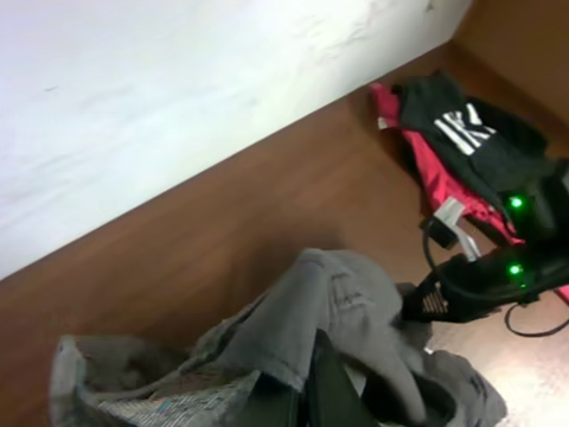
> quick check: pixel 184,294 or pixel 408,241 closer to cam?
Pixel 184,294.
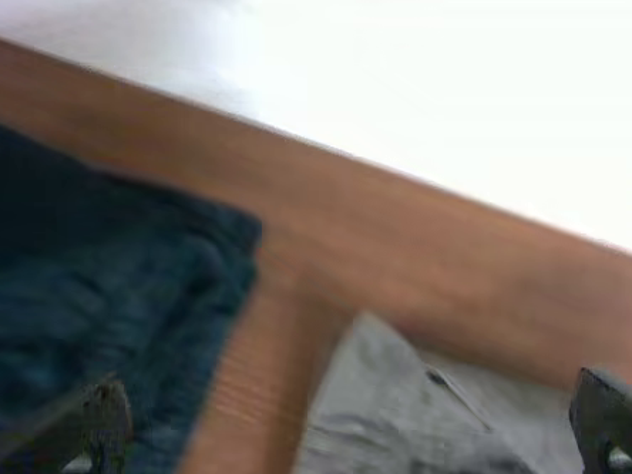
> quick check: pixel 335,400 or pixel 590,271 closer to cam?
Pixel 335,400.
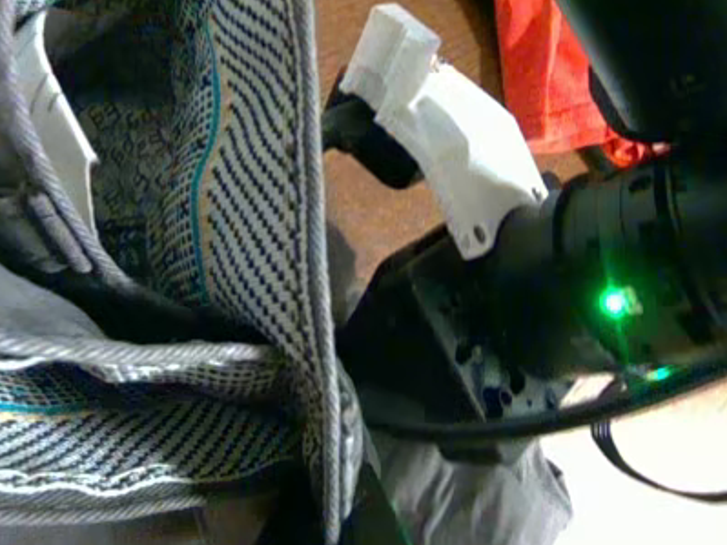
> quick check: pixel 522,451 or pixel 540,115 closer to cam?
Pixel 522,451.
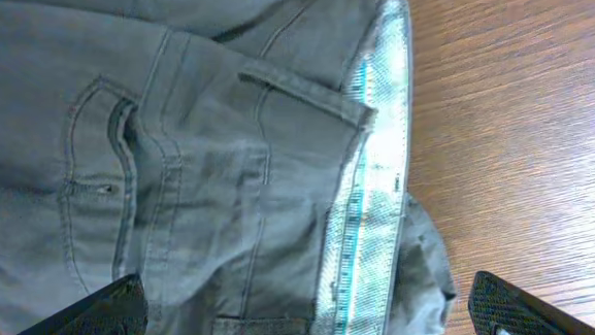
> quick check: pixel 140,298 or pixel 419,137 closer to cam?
Pixel 140,298.
